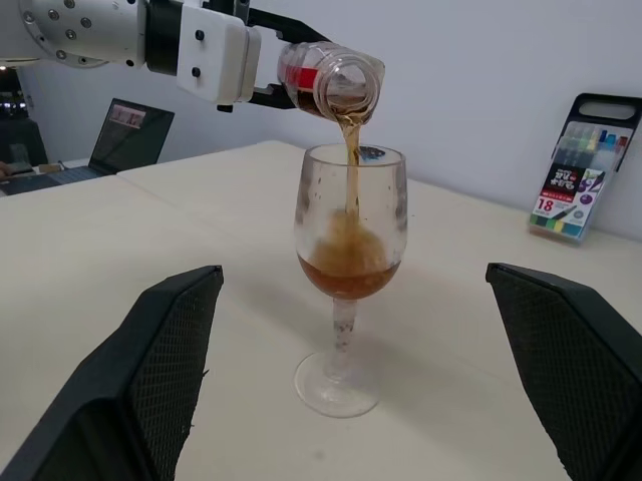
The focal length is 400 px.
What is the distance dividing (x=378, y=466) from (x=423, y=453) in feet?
0.10

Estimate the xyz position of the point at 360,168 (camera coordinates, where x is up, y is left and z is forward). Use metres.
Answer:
(0.038, -0.023, 0.207)

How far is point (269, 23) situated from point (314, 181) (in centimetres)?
12.0

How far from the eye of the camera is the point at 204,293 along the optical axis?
0.09 metres

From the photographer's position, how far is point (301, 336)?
337 millimetres

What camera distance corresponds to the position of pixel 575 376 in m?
0.07

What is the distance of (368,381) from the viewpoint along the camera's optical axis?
0.968ft

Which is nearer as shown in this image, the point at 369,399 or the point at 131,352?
the point at 131,352

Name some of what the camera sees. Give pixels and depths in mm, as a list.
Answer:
- drink [347, 263]: 227 mm

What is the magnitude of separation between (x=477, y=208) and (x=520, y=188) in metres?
0.07

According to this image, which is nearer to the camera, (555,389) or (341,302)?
(555,389)

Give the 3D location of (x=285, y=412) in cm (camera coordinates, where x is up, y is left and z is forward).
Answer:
(-11.8, 2.1, 26.9)

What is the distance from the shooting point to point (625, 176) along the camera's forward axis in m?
0.52

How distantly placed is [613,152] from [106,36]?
56.3 centimetres

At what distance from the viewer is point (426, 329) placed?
1.147 feet

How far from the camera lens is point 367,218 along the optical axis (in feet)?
0.72

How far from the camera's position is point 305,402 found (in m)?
0.28
